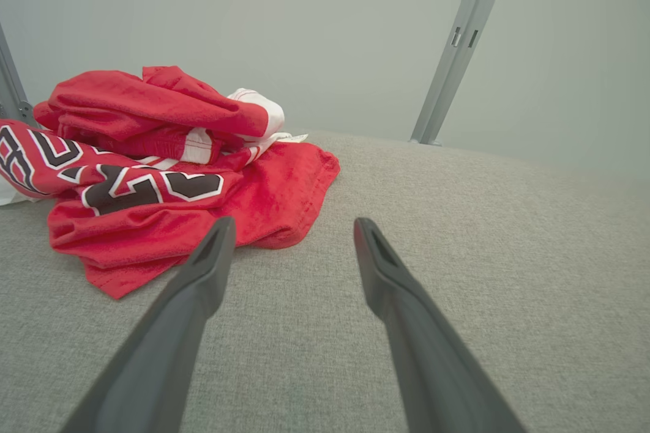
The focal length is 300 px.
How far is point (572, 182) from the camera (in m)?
0.354
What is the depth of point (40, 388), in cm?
14.0
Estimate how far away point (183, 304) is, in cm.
7.4
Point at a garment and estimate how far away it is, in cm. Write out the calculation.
Position in the image: (160, 115)
Endpoints: (47, 100), (282, 124)
Size in pixels = √((282 - 47)² + (124 - 100)²) = 236 px
Real size ≈ 17.6 cm
Distance from the camera = focal length · real size / size in pixels = 300 · 17.6 / 236 = 22.4 cm
